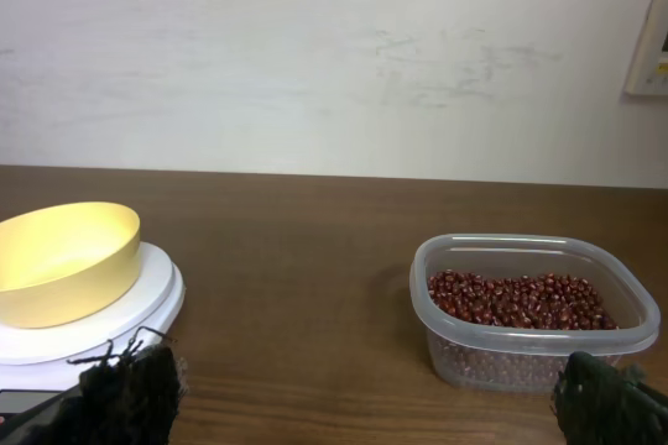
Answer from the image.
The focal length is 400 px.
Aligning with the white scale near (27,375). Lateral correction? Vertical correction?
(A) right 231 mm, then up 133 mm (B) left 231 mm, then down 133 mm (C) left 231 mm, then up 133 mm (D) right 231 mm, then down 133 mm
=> B
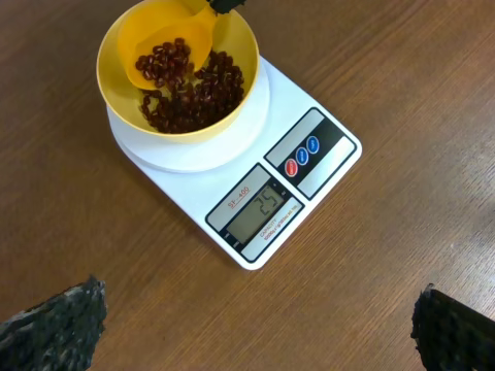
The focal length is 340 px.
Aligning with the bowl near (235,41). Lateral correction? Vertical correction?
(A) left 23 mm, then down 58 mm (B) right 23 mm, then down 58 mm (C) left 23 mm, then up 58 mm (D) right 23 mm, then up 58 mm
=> C
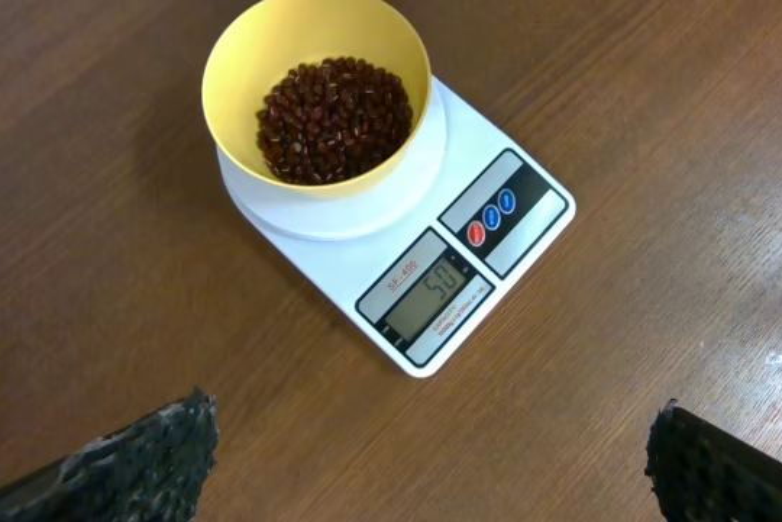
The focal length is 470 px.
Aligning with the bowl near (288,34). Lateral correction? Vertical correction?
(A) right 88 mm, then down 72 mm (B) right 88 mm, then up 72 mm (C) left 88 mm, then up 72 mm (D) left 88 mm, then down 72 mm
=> C
